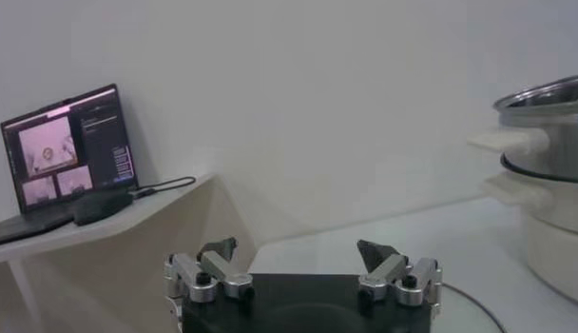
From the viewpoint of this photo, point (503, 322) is 32 cm away.
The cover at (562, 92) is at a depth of 41 cm.
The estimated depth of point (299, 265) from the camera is 57 cm.
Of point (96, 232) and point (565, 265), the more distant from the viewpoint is point (96, 232).
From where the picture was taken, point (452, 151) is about 64 cm away.
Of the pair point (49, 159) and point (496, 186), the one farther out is point (49, 159).
